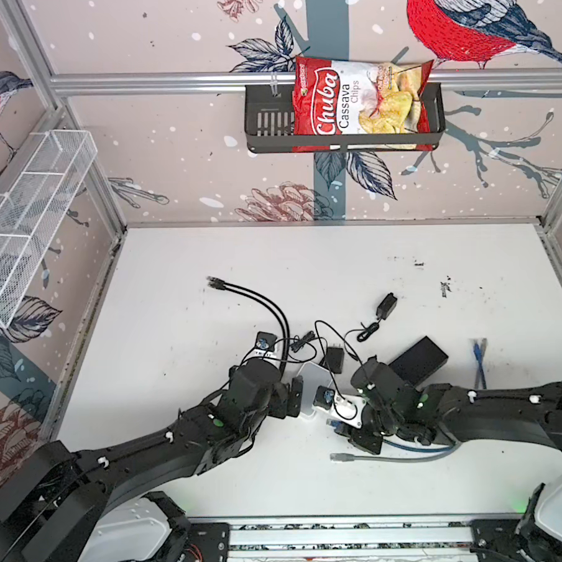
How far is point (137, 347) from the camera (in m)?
1.012
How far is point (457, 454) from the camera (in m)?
0.843
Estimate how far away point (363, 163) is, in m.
1.167
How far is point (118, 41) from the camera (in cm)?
92.6
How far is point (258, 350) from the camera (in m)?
0.771
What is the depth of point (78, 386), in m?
0.958
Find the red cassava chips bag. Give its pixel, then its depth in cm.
(331, 97), 90.5 cm
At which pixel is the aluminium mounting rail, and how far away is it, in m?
(417, 553), 0.741 m
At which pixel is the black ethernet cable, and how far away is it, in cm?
(214, 283), 111.0 cm
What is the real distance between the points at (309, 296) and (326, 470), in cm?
39.3
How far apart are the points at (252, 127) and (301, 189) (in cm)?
29.9
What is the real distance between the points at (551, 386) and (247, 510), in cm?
57.0
